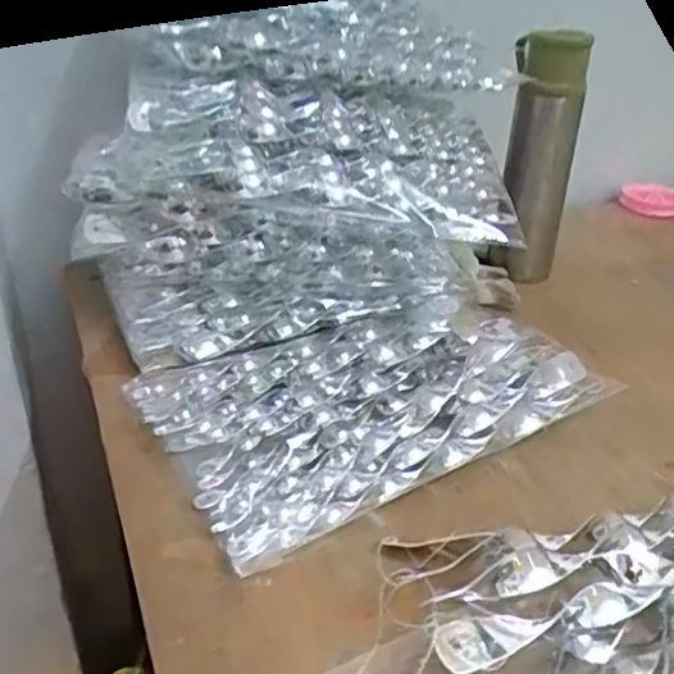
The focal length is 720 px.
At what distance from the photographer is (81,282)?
30.13 inches

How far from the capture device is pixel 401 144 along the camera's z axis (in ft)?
1.951

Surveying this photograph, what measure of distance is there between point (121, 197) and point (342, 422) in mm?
243

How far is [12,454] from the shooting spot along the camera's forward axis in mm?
695

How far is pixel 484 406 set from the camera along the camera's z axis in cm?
50.9

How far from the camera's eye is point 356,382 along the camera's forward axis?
526mm

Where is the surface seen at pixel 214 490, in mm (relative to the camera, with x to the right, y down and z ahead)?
(-77, 96, 454)

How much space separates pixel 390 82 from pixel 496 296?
0.229m

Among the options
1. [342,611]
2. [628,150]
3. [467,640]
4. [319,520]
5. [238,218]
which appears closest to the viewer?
[467,640]

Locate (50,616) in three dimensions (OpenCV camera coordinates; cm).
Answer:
(-32.4, 31.7, 81.7)

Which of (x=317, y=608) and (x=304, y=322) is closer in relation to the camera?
(x=317, y=608)

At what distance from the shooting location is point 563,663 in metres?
0.350

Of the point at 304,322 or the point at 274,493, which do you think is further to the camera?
the point at 304,322

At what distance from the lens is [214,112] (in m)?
0.531

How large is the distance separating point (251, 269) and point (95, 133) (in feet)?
0.551

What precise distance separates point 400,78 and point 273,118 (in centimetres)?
11.3

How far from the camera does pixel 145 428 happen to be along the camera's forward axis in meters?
0.513

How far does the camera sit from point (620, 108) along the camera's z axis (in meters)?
1.629

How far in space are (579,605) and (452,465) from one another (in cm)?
13.7

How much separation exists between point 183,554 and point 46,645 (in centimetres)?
52.6

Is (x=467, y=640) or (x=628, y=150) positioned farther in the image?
(x=628, y=150)

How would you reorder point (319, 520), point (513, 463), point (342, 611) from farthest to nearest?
point (513, 463)
point (319, 520)
point (342, 611)

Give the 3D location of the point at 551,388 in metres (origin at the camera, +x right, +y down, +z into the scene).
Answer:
(0.158, 0.038, 0.531)
